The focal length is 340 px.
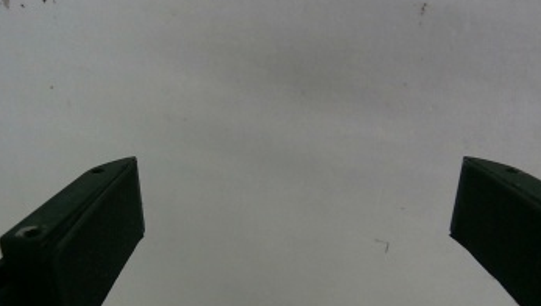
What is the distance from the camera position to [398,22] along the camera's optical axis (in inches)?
5.25

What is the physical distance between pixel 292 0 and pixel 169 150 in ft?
0.301

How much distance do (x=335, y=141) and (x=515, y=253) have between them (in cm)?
8.6

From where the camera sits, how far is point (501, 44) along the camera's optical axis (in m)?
0.129

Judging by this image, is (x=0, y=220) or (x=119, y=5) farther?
(x=0, y=220)

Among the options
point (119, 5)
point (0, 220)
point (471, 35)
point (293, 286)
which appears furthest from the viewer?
point (0, 220)

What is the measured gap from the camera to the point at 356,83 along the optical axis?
0.470 feet

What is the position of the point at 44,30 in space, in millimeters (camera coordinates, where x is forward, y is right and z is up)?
(164, -112, 61)

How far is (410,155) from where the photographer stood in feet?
0.486

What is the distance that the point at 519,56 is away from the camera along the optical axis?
0.423 ft

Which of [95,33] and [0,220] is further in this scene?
[0,220]

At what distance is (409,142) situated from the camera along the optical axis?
147 millimetres

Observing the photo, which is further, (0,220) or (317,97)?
(0,220)

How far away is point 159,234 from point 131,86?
3.23 inches

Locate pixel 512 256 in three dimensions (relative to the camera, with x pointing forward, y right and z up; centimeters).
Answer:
(7.6, 5.4, -2.3)

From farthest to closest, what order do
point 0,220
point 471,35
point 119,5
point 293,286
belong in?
point 0,220 → point 293,286 → point 119,5 → point 471,35

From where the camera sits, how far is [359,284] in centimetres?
17.3

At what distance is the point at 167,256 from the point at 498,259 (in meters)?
0.162

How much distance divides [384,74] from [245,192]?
0.277ft

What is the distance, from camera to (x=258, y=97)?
15.4cm

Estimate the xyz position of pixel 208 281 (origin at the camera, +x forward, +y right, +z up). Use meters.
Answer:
(0.192, -0.035, -0.073)

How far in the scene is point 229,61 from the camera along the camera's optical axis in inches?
5.94

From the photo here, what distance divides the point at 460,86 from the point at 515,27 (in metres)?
0.027
